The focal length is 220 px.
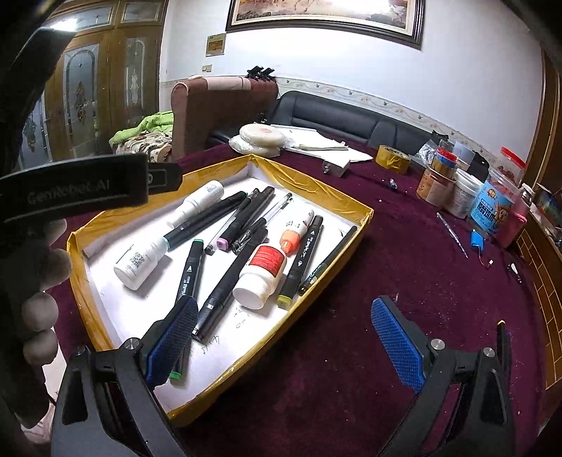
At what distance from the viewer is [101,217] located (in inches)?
7.28

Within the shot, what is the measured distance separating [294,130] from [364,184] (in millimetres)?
345

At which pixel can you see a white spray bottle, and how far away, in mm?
[198, 204], 252 mm

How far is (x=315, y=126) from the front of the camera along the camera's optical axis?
145.7 cm

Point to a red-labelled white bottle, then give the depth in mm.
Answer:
[262,273], 175 mm

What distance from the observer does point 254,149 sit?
1.448ft

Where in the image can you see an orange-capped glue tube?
(295, 232)

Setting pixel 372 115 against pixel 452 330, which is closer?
pixel 452 330

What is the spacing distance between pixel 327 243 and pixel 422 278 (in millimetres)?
140

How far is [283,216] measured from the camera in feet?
0.957

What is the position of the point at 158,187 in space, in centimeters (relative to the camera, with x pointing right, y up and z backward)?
(-7.0, 2.8, -10.5)

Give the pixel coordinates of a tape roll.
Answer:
[392,158]

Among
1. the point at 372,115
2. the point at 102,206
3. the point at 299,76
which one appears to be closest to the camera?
the point at 102,206

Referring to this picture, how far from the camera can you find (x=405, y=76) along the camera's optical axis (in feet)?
3.608

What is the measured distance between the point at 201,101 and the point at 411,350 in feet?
4.858

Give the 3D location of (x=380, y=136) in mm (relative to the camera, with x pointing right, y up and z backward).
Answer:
(674, 698, -1267)

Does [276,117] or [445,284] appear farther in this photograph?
[276,117]

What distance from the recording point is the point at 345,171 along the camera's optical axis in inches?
18.40

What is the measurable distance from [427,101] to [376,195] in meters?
1.507

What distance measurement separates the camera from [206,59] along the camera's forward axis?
5.811 ft

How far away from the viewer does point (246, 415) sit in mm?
113

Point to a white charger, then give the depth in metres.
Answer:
(335, 167), 0.428 metres
